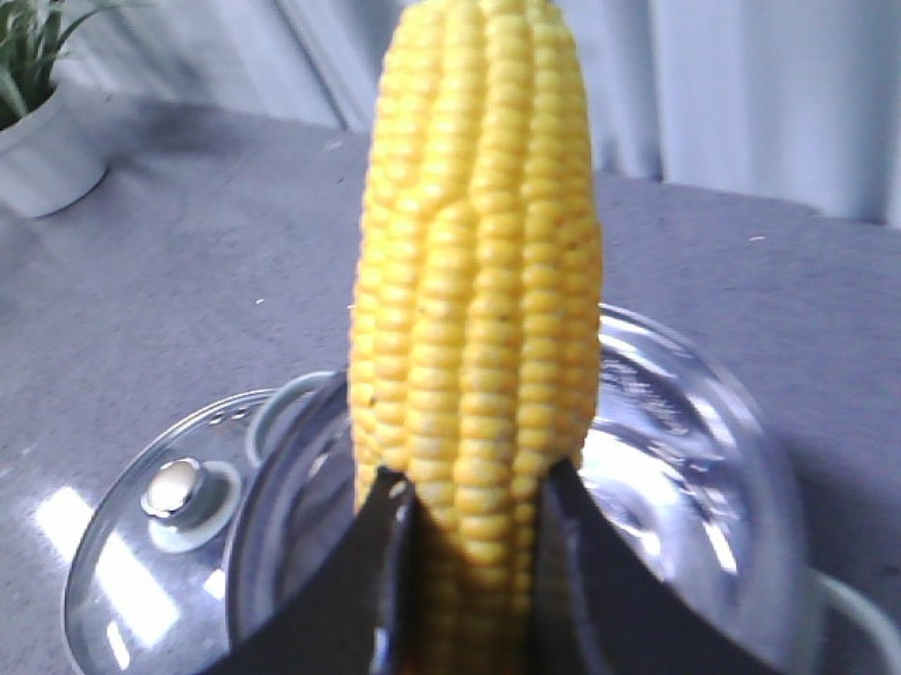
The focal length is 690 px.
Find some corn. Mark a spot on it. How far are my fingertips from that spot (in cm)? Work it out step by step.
Where the fingertips would meet: pixel (460, 509), depth ≈ 11.7 cm
Corn: pixel (473, 373), depth ≈ 9.6 cm
Forward = object depth − fingertip depth = 9.6 − 11.7 = -2.1 cm
Right of the fingertips ≈ 0.2 cm
Down from the fingertips ≈ -2.5 cm
Total distance = √(forward² + right² + down²) = √((-2.1)² + 0.2² + (-2.5)²) = 3.3 cm
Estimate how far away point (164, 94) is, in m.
1.158
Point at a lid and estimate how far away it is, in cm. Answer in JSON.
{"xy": [145, 587], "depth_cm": 48.2}
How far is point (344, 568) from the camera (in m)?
0.082
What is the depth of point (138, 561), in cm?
49.8
